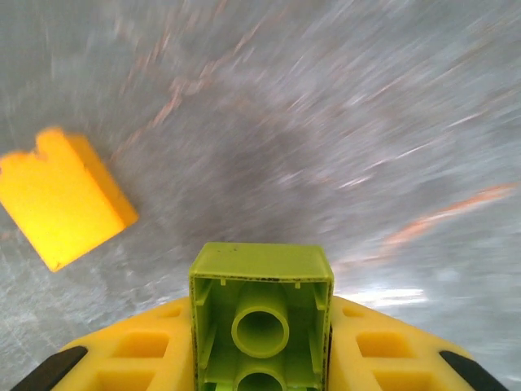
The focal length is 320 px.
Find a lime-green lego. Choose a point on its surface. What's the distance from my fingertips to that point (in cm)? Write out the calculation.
Where the fingertips would meet: pixel (260, 314), depth ≈ 9.4 cm
Lime-green lego: pixel (261, 296), depth ≈ 7.4 cm
Forward = object depth − fingertip depth = 7.4 − 9.4 = -2.0 cm
Right of the fingertips ≈ 0.0 cm
Down from the fingertips ≈ -1.1 cm
Straight-line distance = √(forward² + right² + down²) = √((-2.0)² + 0.0² + (-1.1)²) = 2.3 cm
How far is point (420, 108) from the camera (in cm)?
12.3
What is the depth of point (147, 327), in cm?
7.1
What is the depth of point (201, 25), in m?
0.12
